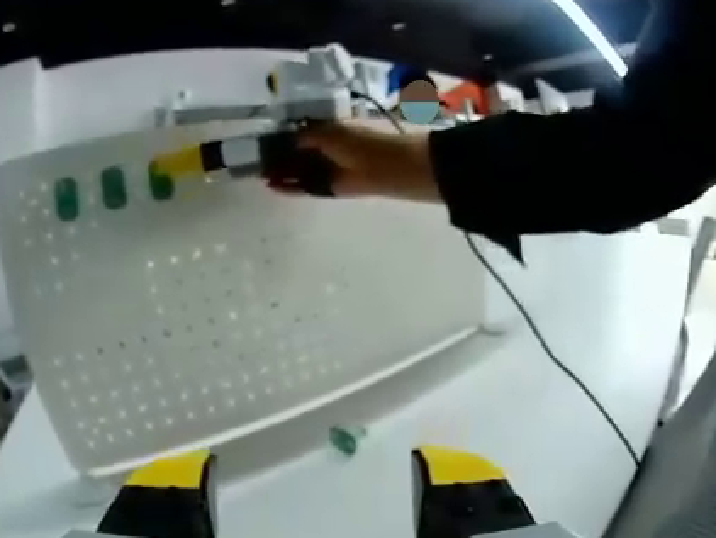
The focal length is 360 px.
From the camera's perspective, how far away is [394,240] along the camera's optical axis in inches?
20.28

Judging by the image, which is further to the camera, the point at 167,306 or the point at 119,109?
the point at 119,109

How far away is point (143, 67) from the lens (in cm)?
212.7

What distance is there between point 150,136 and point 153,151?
1.7 centimetres

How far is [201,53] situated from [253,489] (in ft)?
10.16

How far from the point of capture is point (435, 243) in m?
0.57

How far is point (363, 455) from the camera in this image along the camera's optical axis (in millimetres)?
351

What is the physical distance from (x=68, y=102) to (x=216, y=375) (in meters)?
2.80

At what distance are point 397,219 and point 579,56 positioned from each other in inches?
200.96

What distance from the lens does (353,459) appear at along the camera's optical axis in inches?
13.68

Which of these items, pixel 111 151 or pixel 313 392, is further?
pixel 313 392

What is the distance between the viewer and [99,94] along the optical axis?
196.2cm

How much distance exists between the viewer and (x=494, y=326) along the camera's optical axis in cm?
66.4

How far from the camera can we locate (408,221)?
0.53 meters

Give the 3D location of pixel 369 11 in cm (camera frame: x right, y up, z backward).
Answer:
(17.7, 222.8, -255.2)

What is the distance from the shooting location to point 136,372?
321mm

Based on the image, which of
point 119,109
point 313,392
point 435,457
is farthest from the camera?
point 119,109

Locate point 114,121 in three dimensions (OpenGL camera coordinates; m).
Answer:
(-1.753, 1.132, -2.064)

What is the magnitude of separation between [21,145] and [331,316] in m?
2.76

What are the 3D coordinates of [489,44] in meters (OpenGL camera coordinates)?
(1.568, 2.508, -3.323)

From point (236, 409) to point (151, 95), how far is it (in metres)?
2.74

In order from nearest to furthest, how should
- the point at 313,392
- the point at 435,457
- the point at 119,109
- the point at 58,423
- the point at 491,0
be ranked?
the point at 435,457
the point at 58,423
the point at 313,392
the point at 119,109
the point at 491,0

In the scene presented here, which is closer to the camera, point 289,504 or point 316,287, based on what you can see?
point 289,504
